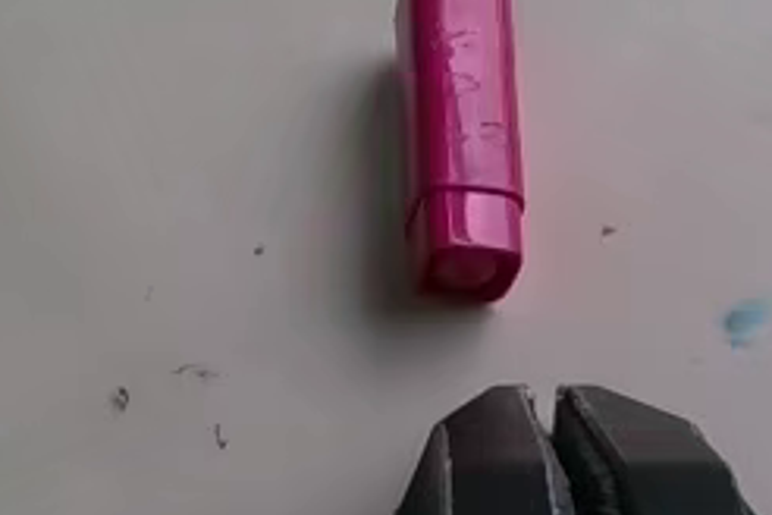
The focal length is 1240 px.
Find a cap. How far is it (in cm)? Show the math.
Pixel: (456, 120)
Endpoints: (407, 131), (520, 126)
Apparent size = √((520 − 407)² + (131 − 126)²) = 113 px
Physical size ≈ 1.0 cm
Depth = focal length × physical size ÷ apparent size = 1240 × 1.0 ÷ 113 = 11.0 cm
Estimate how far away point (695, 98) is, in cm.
12.3
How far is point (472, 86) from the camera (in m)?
0.111
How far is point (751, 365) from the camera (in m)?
0.112
